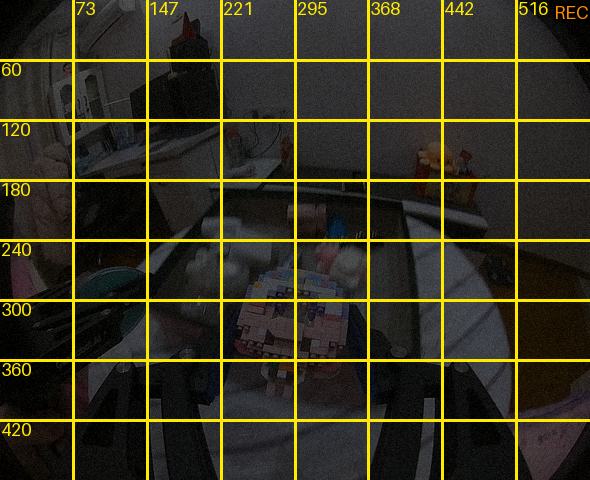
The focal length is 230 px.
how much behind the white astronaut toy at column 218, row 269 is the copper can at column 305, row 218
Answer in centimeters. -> 6.0 cm.
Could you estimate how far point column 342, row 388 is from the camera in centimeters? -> 17.8 cm.
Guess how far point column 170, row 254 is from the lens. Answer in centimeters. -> 25.4 cm.
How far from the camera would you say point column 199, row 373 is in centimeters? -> 6.7 cm.
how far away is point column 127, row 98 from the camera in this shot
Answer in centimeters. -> 122.8 cm.
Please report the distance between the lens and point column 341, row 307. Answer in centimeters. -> 10.1 cm.
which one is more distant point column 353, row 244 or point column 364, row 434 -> Point column 353, row 244.
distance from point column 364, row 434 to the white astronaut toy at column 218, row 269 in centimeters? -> 22.6 cm.
